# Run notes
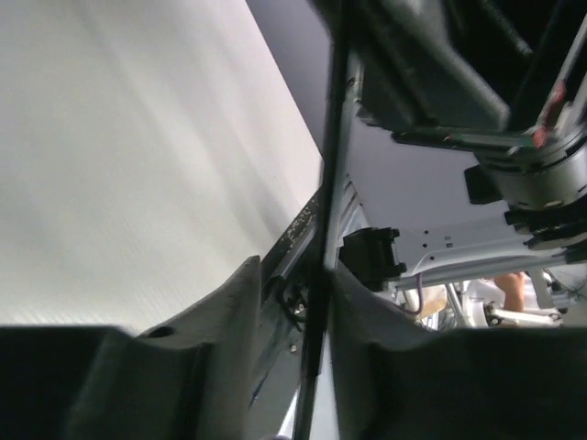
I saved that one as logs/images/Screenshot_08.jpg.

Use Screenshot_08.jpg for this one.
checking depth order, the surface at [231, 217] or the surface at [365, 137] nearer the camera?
surface at [231, 217]

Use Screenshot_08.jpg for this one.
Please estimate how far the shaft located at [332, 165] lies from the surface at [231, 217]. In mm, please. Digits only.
367

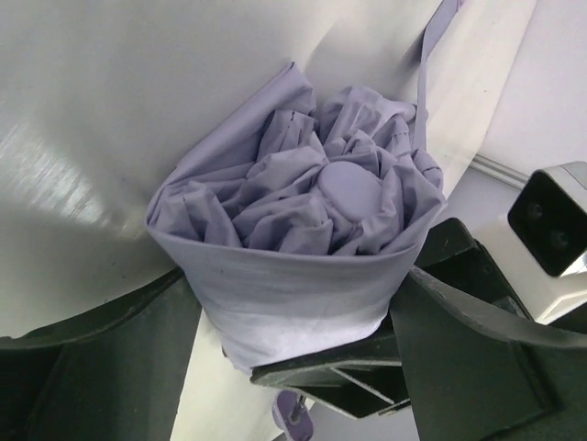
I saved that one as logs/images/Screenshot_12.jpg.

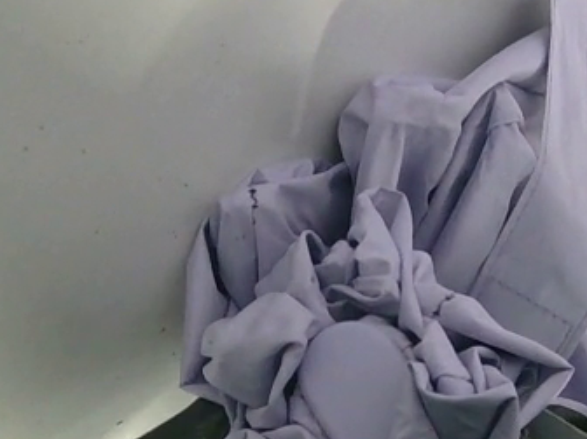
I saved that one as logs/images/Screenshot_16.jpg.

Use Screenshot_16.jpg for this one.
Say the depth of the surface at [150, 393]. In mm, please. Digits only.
136

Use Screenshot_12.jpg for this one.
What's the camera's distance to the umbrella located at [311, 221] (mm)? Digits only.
105

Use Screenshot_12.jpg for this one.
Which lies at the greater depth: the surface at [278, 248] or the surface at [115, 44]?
surface at [278, 248]

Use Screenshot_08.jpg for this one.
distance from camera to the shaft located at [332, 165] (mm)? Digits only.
110

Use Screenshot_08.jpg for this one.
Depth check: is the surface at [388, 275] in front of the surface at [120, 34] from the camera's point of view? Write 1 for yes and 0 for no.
0

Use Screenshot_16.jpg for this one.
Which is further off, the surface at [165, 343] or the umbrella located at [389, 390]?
surface at [165, 343]

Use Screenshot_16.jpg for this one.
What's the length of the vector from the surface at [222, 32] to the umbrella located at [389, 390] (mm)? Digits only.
61

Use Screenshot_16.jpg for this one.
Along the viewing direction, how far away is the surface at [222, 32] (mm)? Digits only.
111

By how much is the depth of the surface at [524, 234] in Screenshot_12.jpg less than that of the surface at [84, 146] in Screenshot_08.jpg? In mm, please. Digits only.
138

